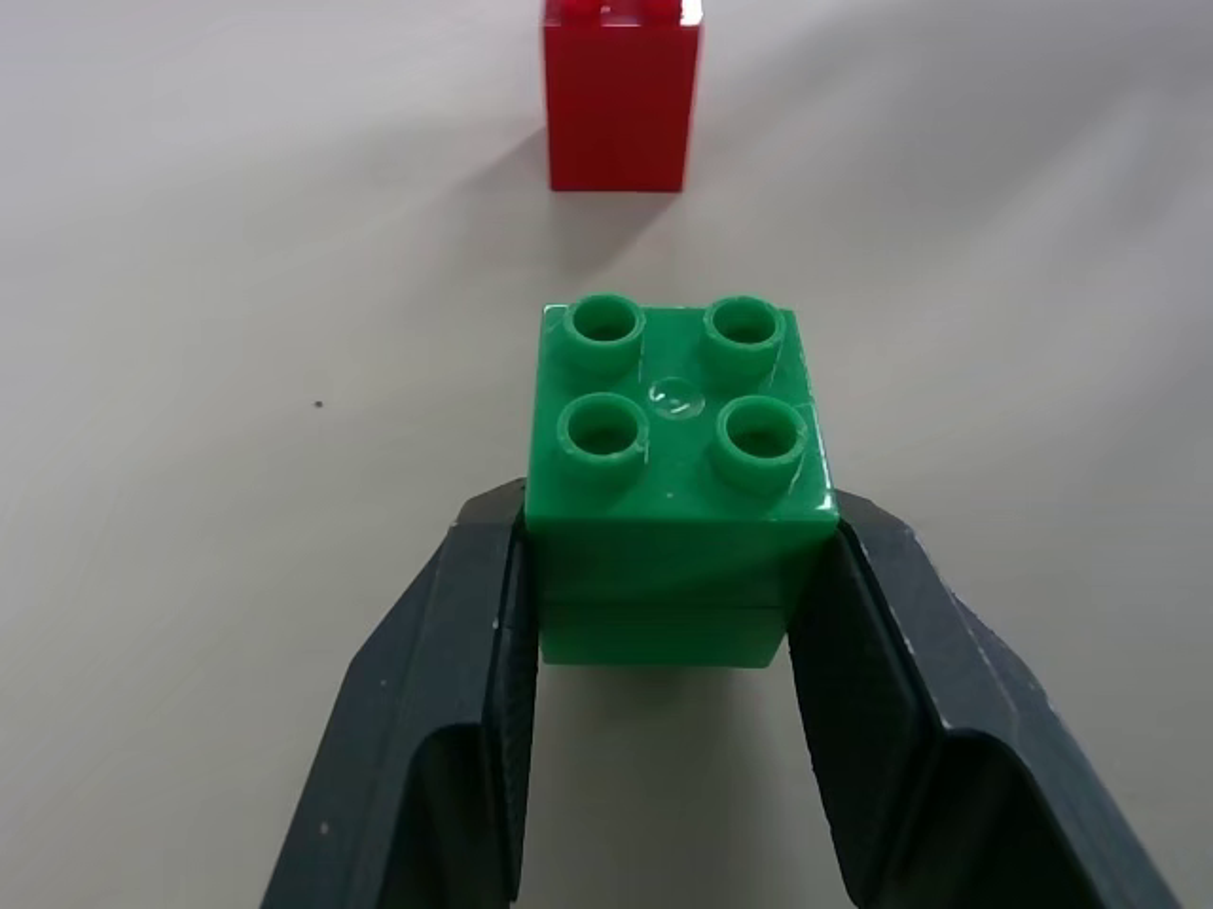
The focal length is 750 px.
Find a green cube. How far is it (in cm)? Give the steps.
Location: (685, 512)
Endpoints: (528, 479), (829, 483)
Apparent span = √((829 - 528)² + (483 - 479)²) = 301 px
True span ≈ 3.1 cm
Distance = focal length × true span / apparent span = 750 × 3.1 / 301 = 7.7 cm
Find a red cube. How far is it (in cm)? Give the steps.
Location: (620, 57)
Endpoints: (546, 95), (692, 95)
Apparent span = 692 - 546 = 146 px
True span ≈ 3.1 cm
Distance = focal length × true span / apparent span = 750 × 3.1 / 146 = 15.9 cm
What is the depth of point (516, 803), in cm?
6.9
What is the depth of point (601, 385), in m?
0.086
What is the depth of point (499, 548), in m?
0.074
